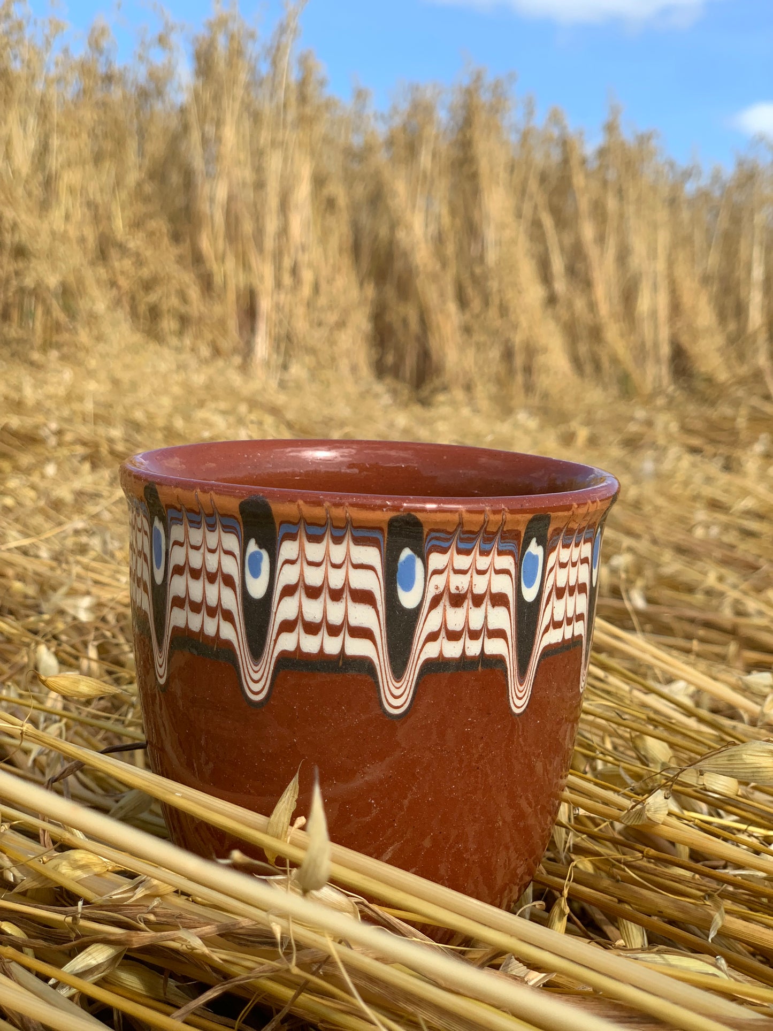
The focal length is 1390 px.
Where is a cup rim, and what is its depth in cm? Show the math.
Pixel: (379, 500)
Opposite edges: (124, 467), (618, 483)
Size in the image = sqrt((618 - 124)^2 + (483 - 467)^2) = 494 px
Physical size ≈ 8.5 cm
Distance from the camera = focal length * physical size / size in the image = 1390 * 8.5 / 494 = 23.9 cm
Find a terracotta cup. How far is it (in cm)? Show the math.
Pixel: (368, 638)
Opposite edges: (133, 531), (574, 733)
Size in the image = sqrt((574 - 133)^2 + (733 - 531)^2) = 485 px
Physical size ≈ 8.1 cm
Distance from the camera = focal length * physical size / size in the image = 1390 * 8.1 / 485 = 23.2 cm
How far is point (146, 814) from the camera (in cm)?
29.1
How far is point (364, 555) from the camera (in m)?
0.22
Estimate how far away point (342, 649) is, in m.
0.23
